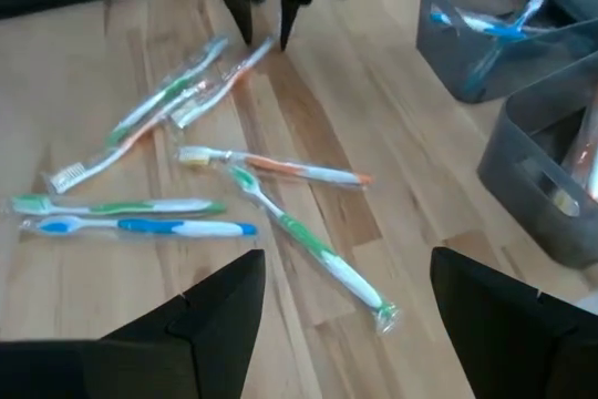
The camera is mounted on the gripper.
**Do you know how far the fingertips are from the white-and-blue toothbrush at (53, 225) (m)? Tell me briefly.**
The distance from the fingertips to the white-and-blue toothbrush at (53, 225) is 0.321m.

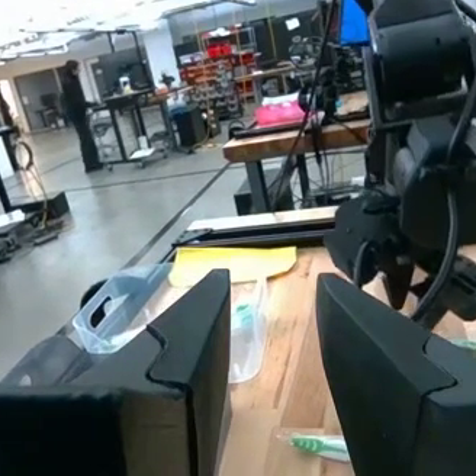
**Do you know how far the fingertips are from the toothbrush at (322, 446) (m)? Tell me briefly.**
The distance from the fingertips to the toothbrush at (322, 446) is 0.328m.

